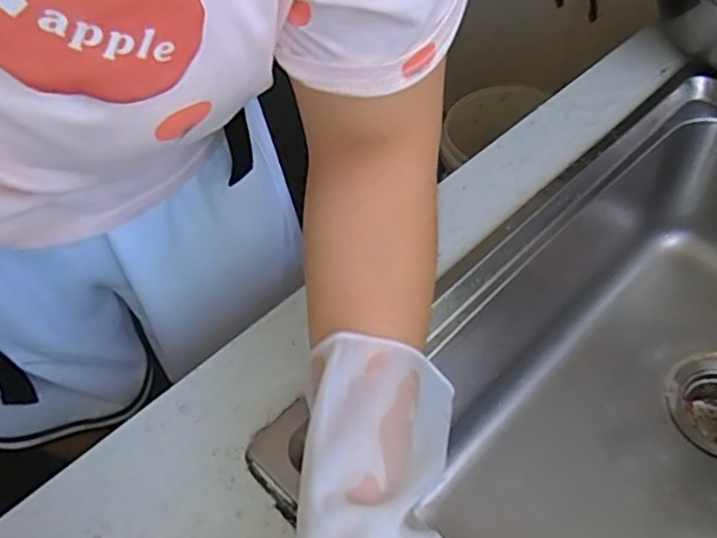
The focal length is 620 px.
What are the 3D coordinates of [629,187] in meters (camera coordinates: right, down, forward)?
(0.304, -0.091, 0.669)

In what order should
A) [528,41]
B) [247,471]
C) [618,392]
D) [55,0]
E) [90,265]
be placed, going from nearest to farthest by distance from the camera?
[55,0], [247,471], [90,265], [618,392], [528,41]

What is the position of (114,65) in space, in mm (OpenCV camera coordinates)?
(-76, -64, 210)

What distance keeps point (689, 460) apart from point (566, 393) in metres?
0.124

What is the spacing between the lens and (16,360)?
55.0 cm

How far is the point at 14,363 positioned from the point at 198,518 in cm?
26.9

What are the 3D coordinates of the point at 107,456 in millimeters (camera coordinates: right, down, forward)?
(-154, 118, 409)

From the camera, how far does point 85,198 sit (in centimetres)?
43.5

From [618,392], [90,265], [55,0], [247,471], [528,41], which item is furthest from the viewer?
[528,41]

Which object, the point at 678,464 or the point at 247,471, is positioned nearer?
the point at 247,471

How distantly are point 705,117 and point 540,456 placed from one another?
1.193 feet

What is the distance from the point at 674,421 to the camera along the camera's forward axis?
1.837ft

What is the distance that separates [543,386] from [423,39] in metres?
0.406

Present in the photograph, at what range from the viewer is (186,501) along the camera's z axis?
0.385 meters

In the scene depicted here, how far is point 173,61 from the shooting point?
223 mm

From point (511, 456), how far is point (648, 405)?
146 millimetres

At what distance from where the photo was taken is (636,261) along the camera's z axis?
66.7cm

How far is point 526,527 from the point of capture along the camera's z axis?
521mm

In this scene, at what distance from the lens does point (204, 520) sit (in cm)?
37.6

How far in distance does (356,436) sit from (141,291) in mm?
302

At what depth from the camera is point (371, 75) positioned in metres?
0.286

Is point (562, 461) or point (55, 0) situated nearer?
point (55, 0)

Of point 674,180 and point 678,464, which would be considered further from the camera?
point 674,180
